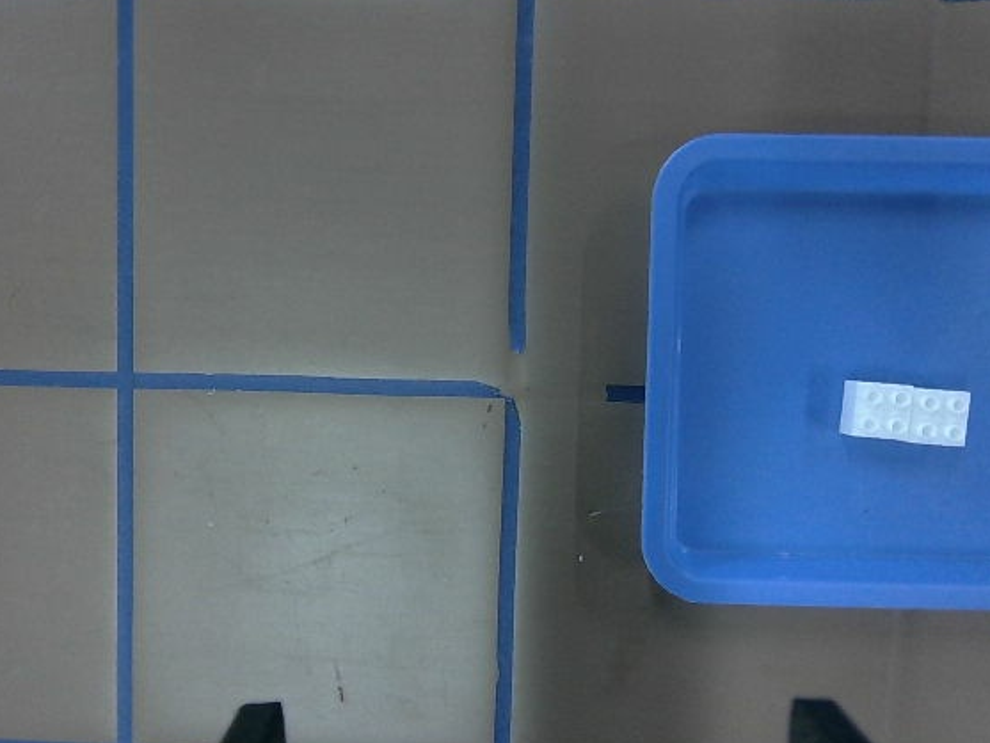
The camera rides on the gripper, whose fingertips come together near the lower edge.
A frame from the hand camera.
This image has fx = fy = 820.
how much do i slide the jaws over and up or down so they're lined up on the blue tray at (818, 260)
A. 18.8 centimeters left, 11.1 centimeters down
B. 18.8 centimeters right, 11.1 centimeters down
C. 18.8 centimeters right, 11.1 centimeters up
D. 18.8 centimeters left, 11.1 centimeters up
C
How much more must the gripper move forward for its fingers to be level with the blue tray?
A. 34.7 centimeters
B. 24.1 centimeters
A
